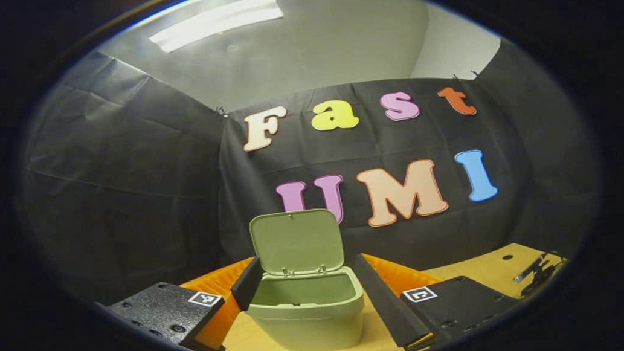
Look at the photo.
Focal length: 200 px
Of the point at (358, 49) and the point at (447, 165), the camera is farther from the point at (358, 49).
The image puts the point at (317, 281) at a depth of 36.6 centimetres.
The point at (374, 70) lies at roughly 194.1 centimetres from the camera.
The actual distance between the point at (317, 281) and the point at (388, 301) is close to 35.5 centimetres.
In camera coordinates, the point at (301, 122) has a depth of 101.7 centimetres.
